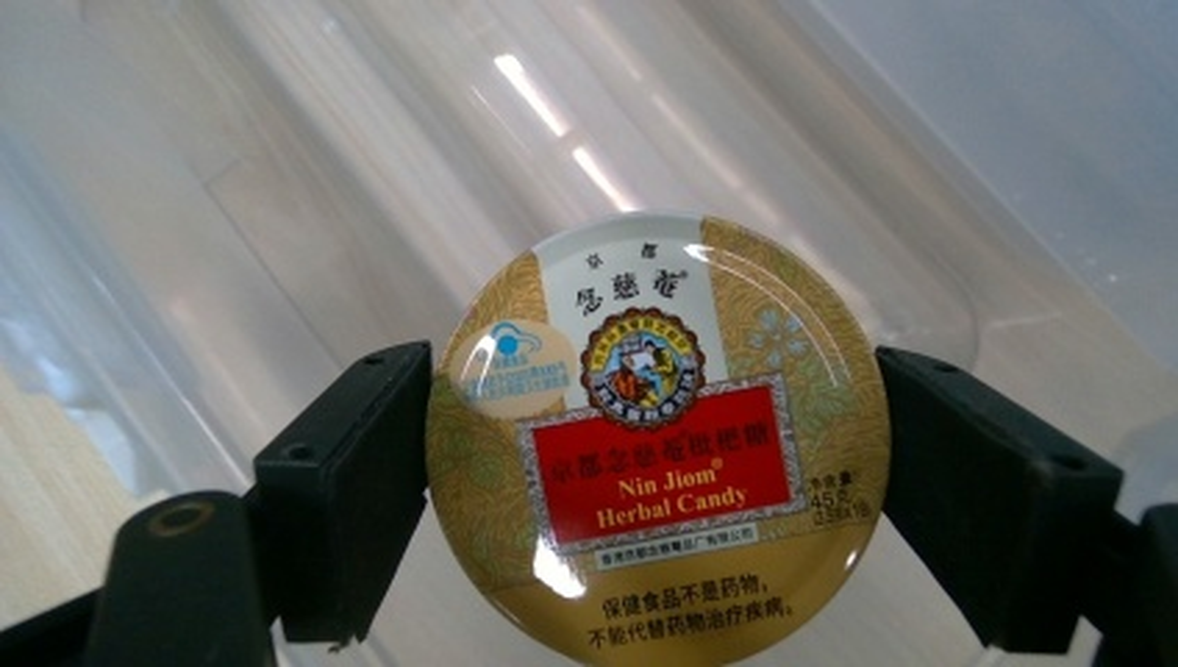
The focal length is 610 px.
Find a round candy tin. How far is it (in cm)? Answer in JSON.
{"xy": [657, 448], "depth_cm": 7.8}
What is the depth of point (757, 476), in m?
0.08
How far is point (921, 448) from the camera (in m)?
0.08
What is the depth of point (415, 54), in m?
0.21
